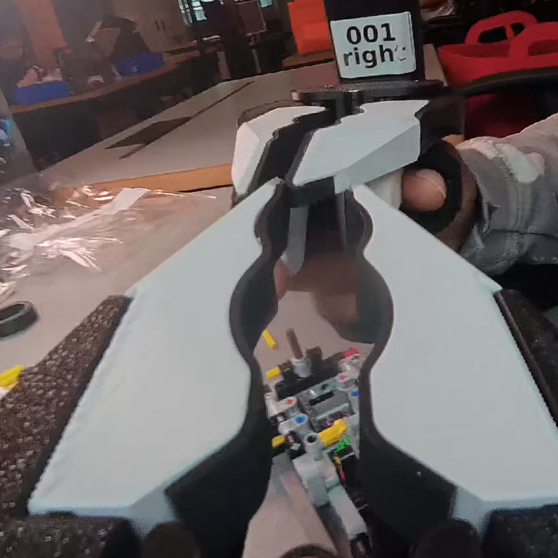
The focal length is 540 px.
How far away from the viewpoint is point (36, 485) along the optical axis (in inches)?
2.76

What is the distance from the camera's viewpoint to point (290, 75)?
1.65 meters

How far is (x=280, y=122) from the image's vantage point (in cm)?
18.8

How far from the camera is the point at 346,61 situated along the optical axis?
26.6 cm

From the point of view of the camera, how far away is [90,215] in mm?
745

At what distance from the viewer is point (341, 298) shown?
0.761ft

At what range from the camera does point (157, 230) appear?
676mm

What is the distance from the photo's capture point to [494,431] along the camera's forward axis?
0.232ft
